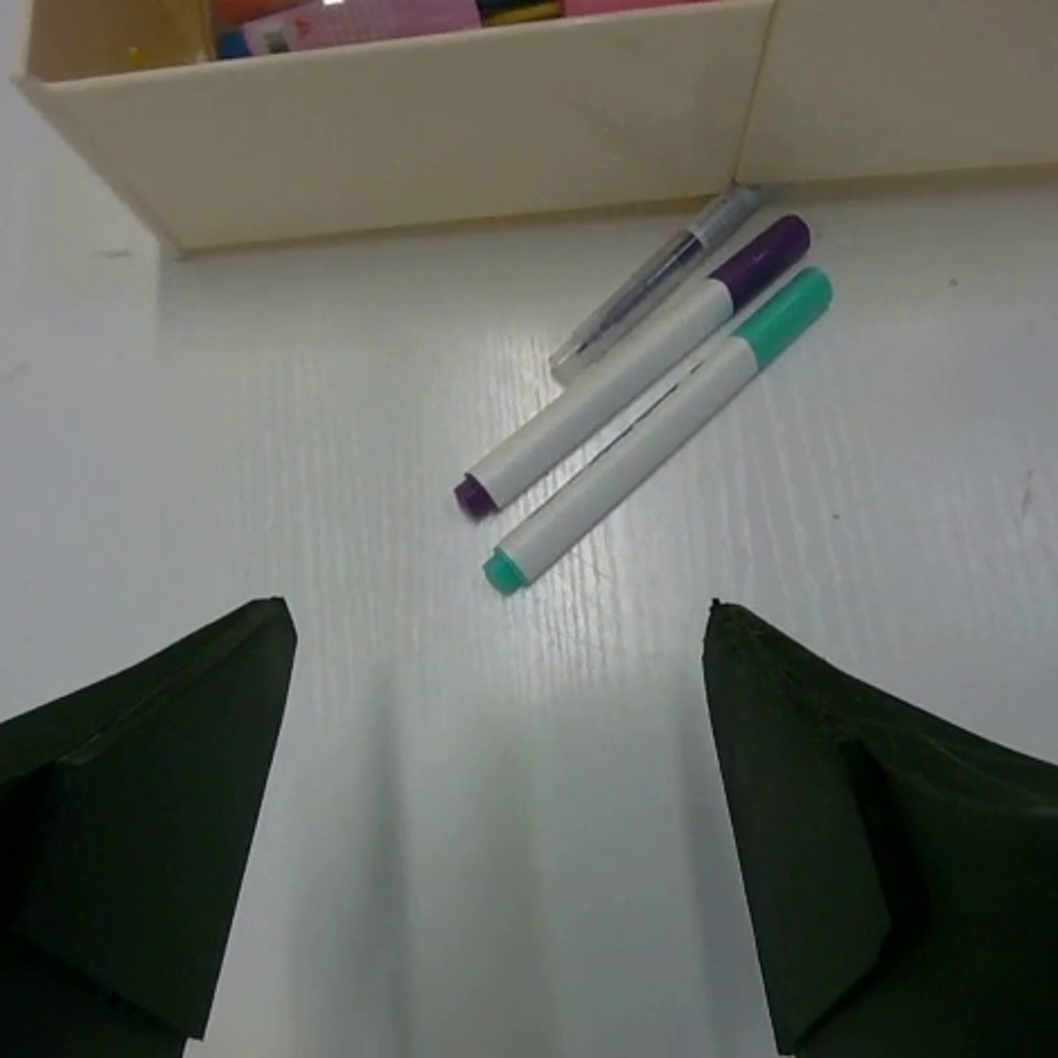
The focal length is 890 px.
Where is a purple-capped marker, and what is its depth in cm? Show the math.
Position in the image: (659, 346)
Edge pixels: (462, 508), (804, 224)
Apparent size = √((804 − 462)² + (508 − 224)²) = 445 px
True size ≈ 12.4 cm
Depth = focal length × true size / apparent size = 890 × 12.4 / 445 = 24.8 cm
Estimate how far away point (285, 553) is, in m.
0.244
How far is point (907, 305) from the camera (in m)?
0.247
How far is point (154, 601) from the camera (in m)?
0.243
